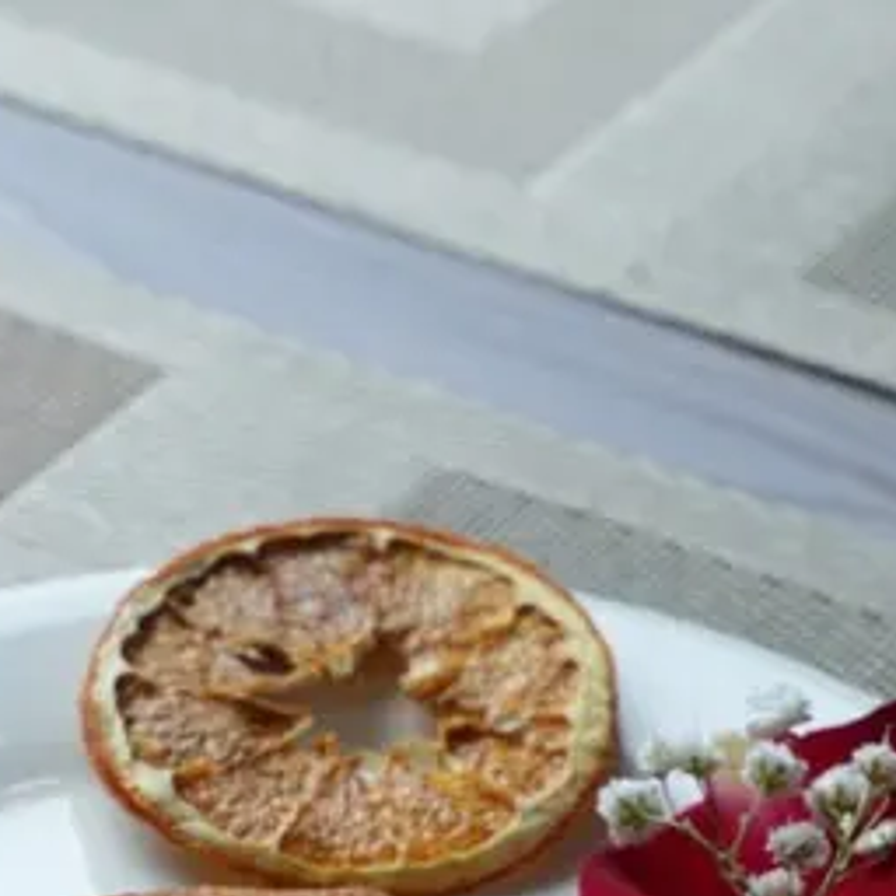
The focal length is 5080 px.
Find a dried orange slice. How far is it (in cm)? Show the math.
Position in the image: (316, 638)
Opposite edges: (85, 687), (610, 722)
Apparent size = sqrt((610 - 85)^2 + (722 - 687)^2) = 526 px
True size: about 6.4 cm
Distance from the camera = focal length * true size / apparent size = 5080 * 6.4 / 526 = 61.8 cm
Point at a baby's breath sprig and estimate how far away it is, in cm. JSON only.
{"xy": [792, 845], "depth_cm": 57.0}
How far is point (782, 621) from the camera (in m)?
0.69
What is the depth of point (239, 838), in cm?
60.2
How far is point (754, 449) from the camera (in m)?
0.73
